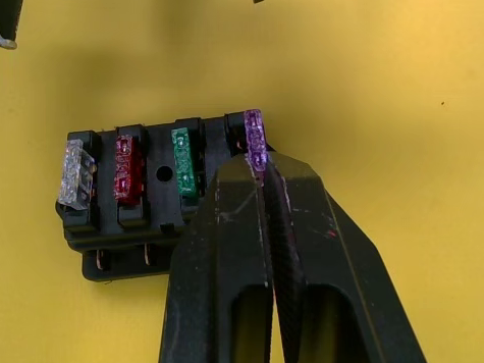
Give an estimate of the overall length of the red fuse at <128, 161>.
2.0 centimeters

